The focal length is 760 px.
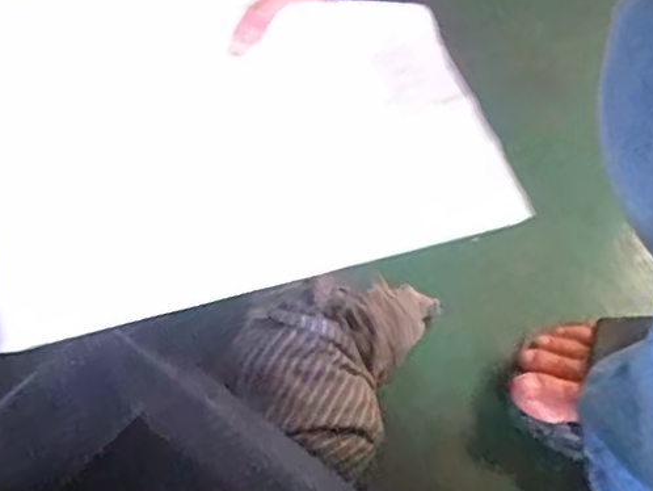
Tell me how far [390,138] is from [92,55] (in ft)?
0.60

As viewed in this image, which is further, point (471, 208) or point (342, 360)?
point (342, 360)

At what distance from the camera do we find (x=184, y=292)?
1.306 ft

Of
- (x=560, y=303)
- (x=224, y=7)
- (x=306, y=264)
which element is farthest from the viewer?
(x=560, y=303)

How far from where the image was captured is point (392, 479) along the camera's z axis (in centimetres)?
51.0

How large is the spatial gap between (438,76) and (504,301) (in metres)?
0.19

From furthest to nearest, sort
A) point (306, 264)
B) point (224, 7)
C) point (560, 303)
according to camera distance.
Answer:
point (560, 303) > point (224, 7) > point (306, 264)

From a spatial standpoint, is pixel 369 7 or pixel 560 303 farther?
pixel 560 303

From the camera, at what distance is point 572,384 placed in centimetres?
48.7

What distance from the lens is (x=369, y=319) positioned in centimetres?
53.7

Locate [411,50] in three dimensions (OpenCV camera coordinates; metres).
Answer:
(0.054, -0.126, 0.491)

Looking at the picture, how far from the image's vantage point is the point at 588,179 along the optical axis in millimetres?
691

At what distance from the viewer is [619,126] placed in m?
0.20

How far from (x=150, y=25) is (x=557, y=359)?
32.8cm

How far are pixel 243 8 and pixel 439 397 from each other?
28.9 cm

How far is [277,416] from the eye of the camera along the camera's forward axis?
1.501ft

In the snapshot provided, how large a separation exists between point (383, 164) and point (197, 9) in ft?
0.48

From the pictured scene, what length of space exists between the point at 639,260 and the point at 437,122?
0.23m

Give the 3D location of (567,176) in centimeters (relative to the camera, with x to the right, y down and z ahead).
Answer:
(21.5, -6.3, 69.9)

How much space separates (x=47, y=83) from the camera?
41.2cm

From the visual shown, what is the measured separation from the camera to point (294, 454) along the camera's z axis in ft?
1.26

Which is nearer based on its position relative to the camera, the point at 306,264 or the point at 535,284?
the point at 306,264

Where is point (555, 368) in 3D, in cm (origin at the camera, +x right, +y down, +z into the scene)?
(14.2, 7.6, 49.4)
